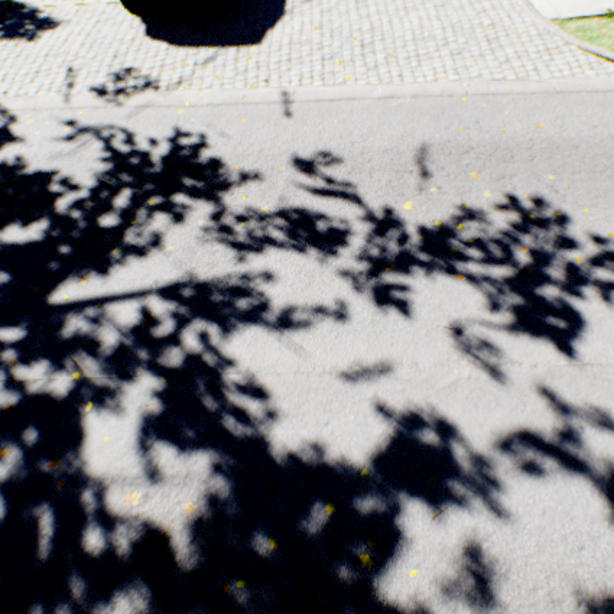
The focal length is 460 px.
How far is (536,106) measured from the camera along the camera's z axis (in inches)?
252

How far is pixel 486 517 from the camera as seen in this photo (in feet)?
12.6

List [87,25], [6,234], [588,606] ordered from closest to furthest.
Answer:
[588,606] → [6,234] → [87,25]

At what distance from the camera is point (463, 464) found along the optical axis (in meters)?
4.04

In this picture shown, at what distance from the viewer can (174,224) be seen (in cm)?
565

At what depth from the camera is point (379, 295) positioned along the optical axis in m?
4.94

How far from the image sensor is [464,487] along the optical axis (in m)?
3.95

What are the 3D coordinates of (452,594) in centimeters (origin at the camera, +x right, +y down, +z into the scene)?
(109, 209, 361)

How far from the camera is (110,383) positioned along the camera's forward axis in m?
4.65

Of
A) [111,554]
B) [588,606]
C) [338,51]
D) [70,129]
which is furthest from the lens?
[338,51]

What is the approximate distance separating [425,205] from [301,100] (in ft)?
9.08

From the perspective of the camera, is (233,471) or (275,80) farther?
(275,80)

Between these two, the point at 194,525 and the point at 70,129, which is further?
the point at 70,129

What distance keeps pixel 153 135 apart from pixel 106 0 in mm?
4796

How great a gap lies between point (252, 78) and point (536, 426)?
6301mm

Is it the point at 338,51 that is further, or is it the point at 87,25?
the point at 87,25

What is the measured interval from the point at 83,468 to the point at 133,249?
2.43 m

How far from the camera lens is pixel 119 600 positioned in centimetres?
375

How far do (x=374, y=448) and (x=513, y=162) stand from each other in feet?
13.6

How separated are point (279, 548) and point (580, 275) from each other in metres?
4.02

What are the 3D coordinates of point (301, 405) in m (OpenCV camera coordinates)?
(-0.04, 0.89, 4.40)

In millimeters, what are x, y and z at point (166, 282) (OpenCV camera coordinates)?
(-1555, -300, 5218)

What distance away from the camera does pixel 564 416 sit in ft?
13.7
